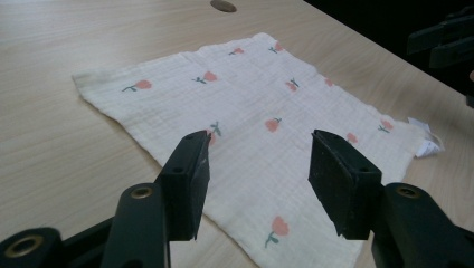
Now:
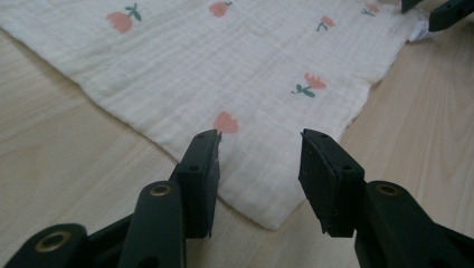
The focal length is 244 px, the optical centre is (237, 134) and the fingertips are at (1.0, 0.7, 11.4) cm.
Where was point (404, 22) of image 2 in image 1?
[412, 140]
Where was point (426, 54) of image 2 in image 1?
[432, 164]
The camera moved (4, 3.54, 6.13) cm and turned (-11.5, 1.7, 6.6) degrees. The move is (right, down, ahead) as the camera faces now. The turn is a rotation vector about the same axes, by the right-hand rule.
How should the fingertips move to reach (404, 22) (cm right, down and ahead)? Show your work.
Same point in image 1: (412, 140)
Lens distortion: small
Without the rotation = (412, 140) rotated by (11.5, -1.7, -6.6) degrees = (402, 71)
Disparity in y = 71 − 22 = 49 px
Pixels from centre = 71 − 134 = -63 px
Depth = (focal length × move down − pixels from centre × move ahead) / disparity = (244 × 3.54 − (-63) × 6.13) / 49 = (863.76 − (-386.19)) / 49 = 1249.95 / 49 = 25.5 cm
Right of the camera ≈ 17.7 cm
Down from the camera ≈ -11.8 cm
From the fingertips = (right, down, depth) − fingertips = (17.7, -11.8, 25.5) − (1.0, 0.7, 11.4) = (16.7, -12.5, 14.1) cm
Is that point where the fingertips would close? no
